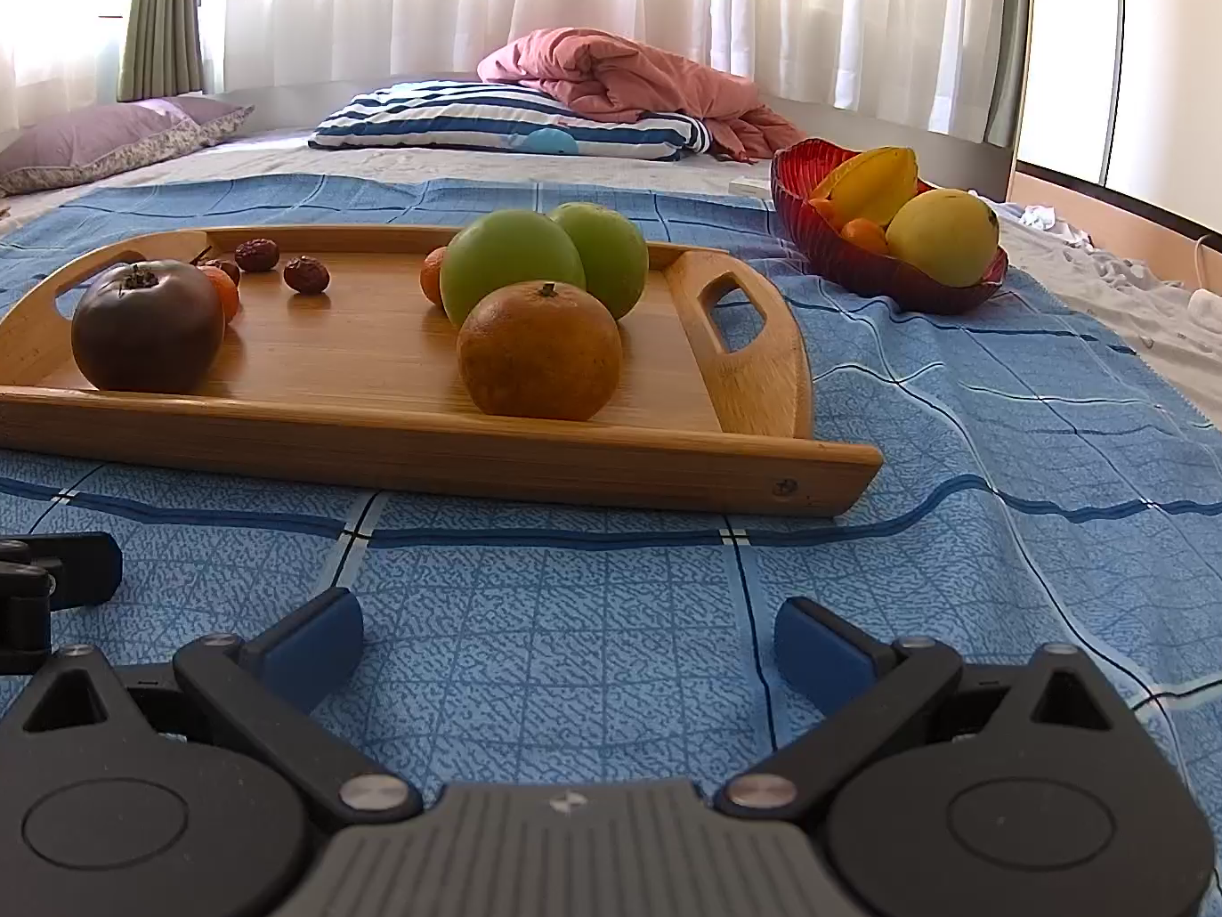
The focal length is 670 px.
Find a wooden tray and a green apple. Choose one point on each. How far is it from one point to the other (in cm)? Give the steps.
Wooden tray: pixel (343, 386), depth ~ 24.3 cm
Green apple: pixel (512, 246), depth ~ 23.9 cm
Gap across the image ~ 8.3 cm
Depth gap = 24.3 - 23.9 = 0.4 cm
Straight-line distance = sqrt(gap across the image**2 + depth gap**2) = sqrt(8.3**2 + 0.4**2) = 8.3 cm
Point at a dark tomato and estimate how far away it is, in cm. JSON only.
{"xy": [145, 330], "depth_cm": 20.1}
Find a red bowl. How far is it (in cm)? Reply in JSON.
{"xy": [798, 166], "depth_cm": 52.2}
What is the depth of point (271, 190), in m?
0.57
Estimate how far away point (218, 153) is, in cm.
116.5
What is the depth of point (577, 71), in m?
1.01
